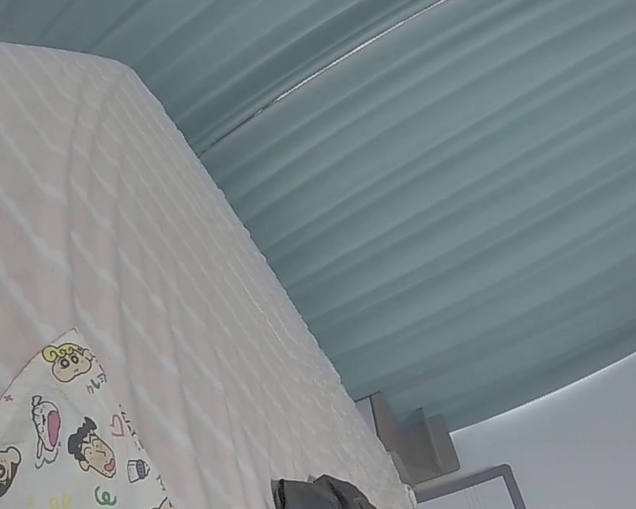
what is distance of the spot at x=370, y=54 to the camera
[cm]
I'd estimate 131.6 cm.
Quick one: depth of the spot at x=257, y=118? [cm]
I'd estimate 136.0 cm.
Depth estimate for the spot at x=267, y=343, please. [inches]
About 36.1 in.
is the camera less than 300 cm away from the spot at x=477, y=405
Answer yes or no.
Yes
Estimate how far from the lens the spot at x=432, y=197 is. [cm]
The depth is 150.6 cm.
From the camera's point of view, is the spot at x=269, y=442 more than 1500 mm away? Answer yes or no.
No
